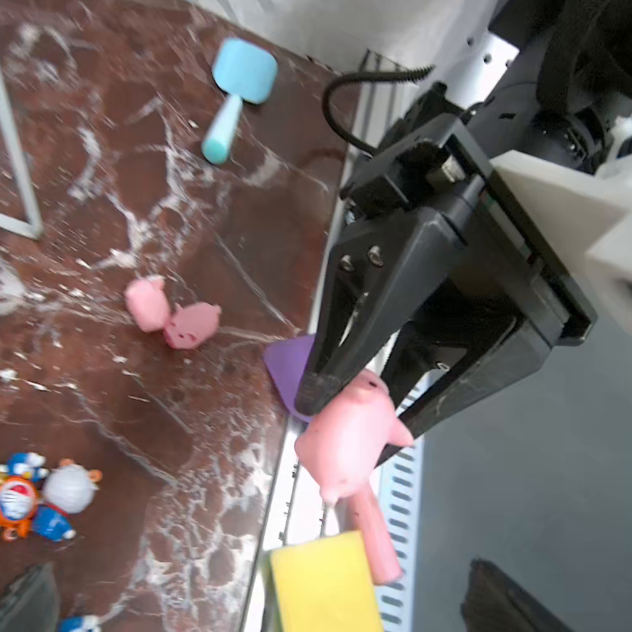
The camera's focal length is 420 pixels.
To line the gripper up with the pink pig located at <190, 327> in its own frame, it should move 5 cm left and 6 cm down.
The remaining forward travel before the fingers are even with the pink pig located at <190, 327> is 26 cm.
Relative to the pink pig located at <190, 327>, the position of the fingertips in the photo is lower.
